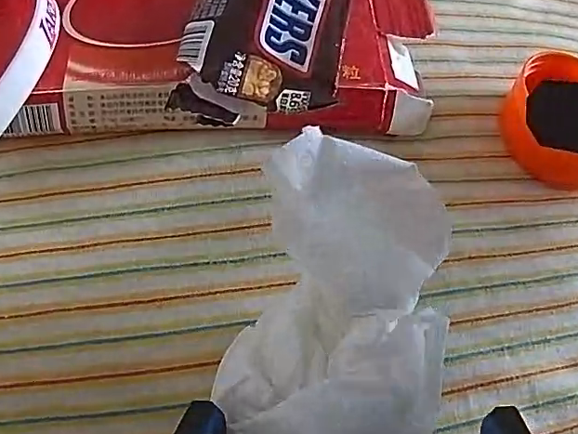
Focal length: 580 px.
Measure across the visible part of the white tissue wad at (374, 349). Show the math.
Physical size: about 4.0 cm
Edge pixels: (256, 323), (441, 365)
Size in pixels = sqrt((441 - 256)^2 + (365 - 323)^2) = 190 px
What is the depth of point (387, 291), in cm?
11.4
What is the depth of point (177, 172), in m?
0.161
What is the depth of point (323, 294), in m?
0.116
